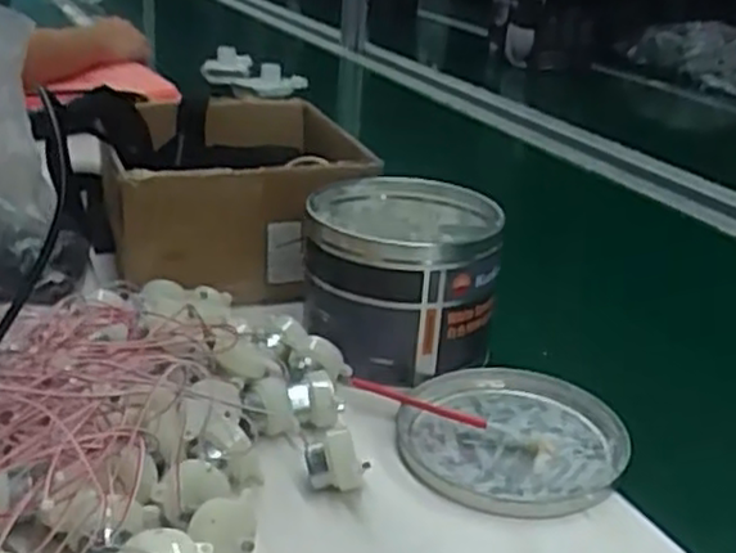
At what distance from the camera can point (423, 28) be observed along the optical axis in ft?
7.90

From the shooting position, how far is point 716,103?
1589 mm

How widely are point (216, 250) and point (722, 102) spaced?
1.26 metres

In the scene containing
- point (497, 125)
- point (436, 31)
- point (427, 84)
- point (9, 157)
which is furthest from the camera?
point (436, 31)

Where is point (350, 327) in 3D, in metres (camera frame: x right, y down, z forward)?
(-0.011, 0.031, 0.531)

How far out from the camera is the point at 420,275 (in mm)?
509

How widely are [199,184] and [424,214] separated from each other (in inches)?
6.29

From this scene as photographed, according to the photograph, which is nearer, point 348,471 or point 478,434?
point 348,471

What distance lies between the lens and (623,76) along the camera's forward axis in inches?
65.62

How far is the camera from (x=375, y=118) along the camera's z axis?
151.0 cm

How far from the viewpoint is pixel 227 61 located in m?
1.29

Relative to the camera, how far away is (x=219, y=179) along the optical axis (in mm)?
596

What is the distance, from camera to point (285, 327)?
54.1 centimetres

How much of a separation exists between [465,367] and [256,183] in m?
0.19

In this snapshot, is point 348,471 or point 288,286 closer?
point 348,471

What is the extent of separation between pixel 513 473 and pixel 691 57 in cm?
139.8

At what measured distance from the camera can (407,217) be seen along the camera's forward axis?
62.8 cm

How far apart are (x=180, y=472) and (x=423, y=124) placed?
1.05m

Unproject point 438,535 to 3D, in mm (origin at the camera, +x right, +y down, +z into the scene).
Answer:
(35, 127, 423)

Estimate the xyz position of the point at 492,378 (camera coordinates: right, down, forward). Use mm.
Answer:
(80, 65, 549)

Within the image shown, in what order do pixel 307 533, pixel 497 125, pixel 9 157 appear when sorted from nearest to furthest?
pixel 307 533
pixel 9 157
pixel 497 125

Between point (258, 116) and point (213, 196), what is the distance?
161mm

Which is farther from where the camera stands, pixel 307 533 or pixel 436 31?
pixel 436 31
